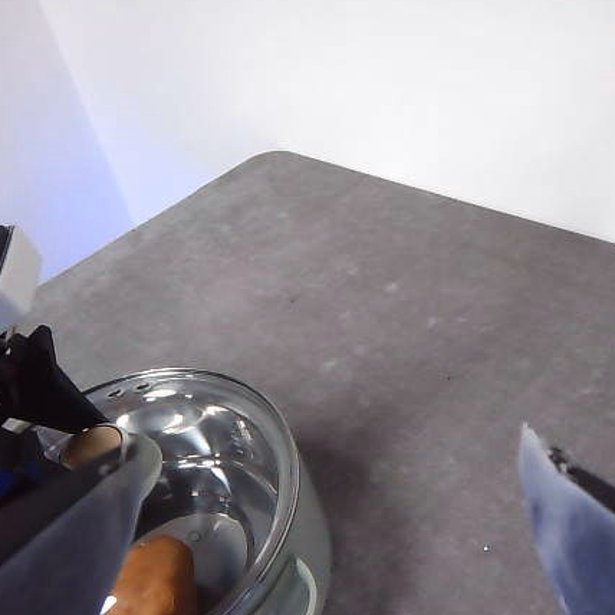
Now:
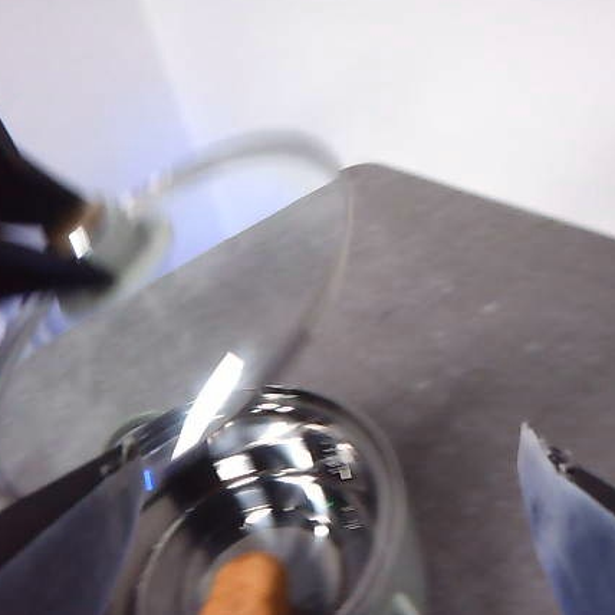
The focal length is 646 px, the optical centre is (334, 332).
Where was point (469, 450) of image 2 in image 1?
[373, 423]
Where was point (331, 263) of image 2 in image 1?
[239, 251]
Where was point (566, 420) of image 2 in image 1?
[462, 387]
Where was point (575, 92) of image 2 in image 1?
[460, 75]
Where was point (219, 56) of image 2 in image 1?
[117, 46]
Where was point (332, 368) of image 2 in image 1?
[241, 354]
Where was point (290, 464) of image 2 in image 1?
[194, 450]
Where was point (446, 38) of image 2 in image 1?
[337, 24]
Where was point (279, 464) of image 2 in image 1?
[184, 451]
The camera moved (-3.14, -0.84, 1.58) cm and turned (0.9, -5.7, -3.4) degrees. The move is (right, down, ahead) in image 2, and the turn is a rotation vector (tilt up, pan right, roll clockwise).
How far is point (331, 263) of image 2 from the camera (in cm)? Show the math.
In image 1: (239, 251)
Lens distortion: small
With the camera's turn undone = (239, 251) rotated by (-0.9, 5.7, 3.4) degrees = (309, 258)
Disparity in x = 309 - 331 = -22 px
Pixels from centre = 309 - 334 = -25 px
Depth = (focal length · move right - pixels from centre · move ahead) / disparity = (646 · (-3.14) - (-25) · 1.58) / (-22) = (-2028.44 - (-39.5)) / (-22) = -1988.94 / (-22) = 90.4 cm
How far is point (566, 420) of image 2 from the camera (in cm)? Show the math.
In image 1: (462, 387)
Lens distortion: small
With the camera's turn undone = (462, 387) rotated by (-0.9, 5.7, 3.4) degrees = (527, 408)
Disparity in x = 527 - 566 = -39 px
Pixels from centre = 527 - 334 = 193 px
Depth = (focal length · move right - pixels from centre · move ahead) / disparity = (646 · (-3.14) - 193 · 1.58) / (-39) = (-2028.44 - 304.94) / (-39) = -2333.38 / (-39) = 59.8 cm
